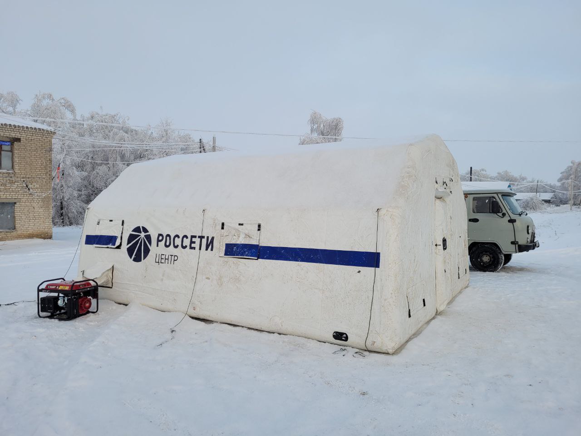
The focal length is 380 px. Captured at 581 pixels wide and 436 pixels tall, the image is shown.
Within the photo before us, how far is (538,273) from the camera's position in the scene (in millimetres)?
9930

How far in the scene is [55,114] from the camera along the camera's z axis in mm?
26422

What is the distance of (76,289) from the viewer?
6.20 metres

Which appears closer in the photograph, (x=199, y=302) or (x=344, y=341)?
(x=344, y=341)

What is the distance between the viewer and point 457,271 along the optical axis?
24.7 feet

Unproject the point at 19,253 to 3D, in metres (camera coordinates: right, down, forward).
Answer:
(-9.68, 1.27, 13.56)

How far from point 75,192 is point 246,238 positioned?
978 inches

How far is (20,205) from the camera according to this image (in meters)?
16.0

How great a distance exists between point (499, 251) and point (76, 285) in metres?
9.96

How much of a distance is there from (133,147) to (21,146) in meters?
8.62

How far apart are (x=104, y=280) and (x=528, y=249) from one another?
10.1m

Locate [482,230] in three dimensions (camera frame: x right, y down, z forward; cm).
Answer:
(520, 34, 1028)

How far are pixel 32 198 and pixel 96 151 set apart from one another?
12.6 meters

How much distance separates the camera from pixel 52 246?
51.1ft

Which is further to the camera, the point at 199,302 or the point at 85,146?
the point at 85,146

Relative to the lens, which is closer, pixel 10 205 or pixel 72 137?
pixel 10 205

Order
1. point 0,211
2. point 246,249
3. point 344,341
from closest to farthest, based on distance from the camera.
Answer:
point 344,341 < point 246,249 < point 0,211

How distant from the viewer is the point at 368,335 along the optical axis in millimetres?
4742

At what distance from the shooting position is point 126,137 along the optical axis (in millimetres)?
28359

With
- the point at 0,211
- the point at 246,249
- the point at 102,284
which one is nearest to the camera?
the point at 246,249

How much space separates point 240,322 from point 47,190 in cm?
1504

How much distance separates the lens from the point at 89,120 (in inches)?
1177

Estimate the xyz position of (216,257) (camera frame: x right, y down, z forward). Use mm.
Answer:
(-1179, 627, 6062)
